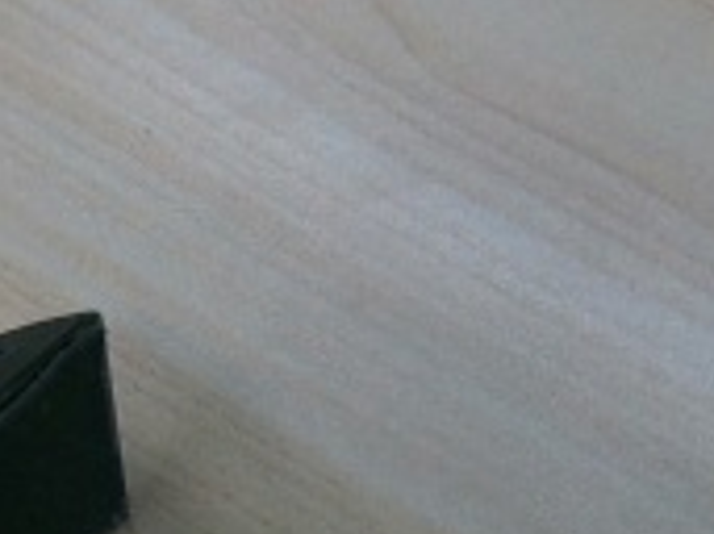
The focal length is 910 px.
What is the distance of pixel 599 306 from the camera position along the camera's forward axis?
122mm

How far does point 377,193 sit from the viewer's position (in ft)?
0.440

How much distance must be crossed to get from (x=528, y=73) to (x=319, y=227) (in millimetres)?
41

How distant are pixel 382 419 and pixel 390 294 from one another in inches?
0.71

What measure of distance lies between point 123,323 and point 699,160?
3.38 inches

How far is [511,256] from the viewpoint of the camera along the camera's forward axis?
0.417 feet

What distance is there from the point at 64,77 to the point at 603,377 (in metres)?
0.095

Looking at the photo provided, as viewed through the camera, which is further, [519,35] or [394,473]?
[519,35]

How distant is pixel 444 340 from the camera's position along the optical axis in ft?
0.405

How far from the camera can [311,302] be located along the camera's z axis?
5.06 inches

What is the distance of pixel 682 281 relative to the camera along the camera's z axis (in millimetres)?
122

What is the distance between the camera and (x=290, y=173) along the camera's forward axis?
13.7cm

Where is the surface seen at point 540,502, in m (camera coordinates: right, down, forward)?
(0.024, 0.030, 0.113)

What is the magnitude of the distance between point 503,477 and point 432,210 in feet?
0.131

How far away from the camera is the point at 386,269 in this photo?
12.9cm

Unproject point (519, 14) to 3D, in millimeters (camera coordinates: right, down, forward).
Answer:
(26, -40, 144)

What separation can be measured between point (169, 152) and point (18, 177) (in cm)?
2.3

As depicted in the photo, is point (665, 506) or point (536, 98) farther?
point (536, 98)

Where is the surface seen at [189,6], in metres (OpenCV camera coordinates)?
(-0.026, -0.042, 0.153)

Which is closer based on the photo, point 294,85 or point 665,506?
point 665,506

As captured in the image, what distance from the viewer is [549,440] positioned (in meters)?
0.116
